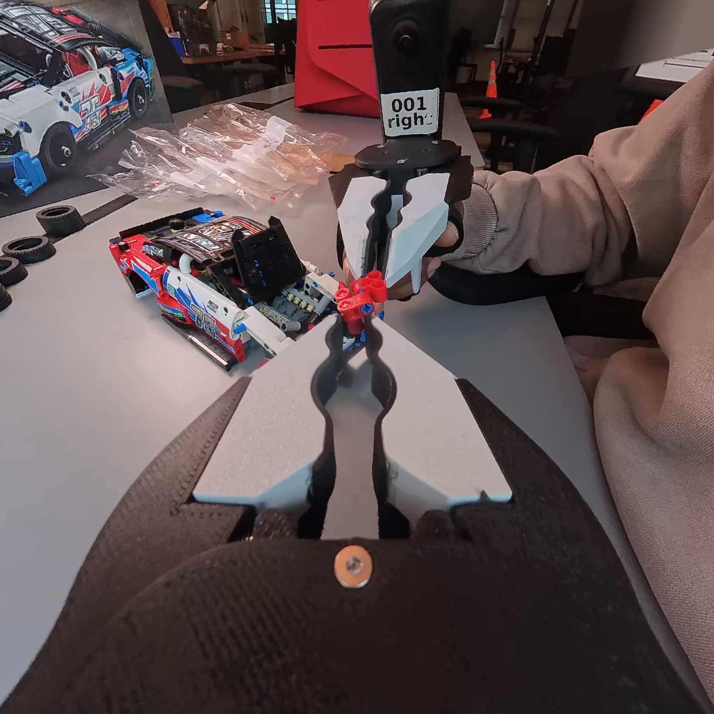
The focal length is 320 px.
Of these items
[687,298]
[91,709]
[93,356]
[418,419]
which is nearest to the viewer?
[91,709]

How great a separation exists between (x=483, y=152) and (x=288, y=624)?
326.9 cm

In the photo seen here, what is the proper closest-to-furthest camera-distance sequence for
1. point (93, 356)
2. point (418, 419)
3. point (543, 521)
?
1. point (543, 521)
2. point (418, 419)
3. point (93, 356)

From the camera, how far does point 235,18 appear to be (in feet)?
14.05

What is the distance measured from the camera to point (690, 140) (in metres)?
0.26

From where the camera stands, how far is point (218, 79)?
2.37 metres

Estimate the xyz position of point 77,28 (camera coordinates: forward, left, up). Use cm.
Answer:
(41.7, 37.7, 44.3)

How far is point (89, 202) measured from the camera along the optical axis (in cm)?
47.6

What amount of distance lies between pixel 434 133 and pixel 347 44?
773mm

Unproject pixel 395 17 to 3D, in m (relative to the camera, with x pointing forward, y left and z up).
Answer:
(0.175, -0.022, 0.192)

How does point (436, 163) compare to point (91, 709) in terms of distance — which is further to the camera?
point (436, 163)

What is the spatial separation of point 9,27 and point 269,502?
0.66 metres

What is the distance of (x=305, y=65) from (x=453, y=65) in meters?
3.85

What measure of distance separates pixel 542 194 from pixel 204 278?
329mm

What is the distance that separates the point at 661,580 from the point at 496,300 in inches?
9.38

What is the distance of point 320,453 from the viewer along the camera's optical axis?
7.3cm

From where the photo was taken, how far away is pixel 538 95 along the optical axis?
3528 millimetres

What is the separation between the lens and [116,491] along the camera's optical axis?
0.19m

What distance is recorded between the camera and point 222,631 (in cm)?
4.4

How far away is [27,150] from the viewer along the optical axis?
42.2 cm

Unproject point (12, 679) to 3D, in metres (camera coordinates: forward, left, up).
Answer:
(0.135, 0.142, -0.133)

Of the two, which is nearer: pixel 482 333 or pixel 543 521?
pixel 543 521

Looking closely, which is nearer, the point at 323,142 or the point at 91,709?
the point at 91,709
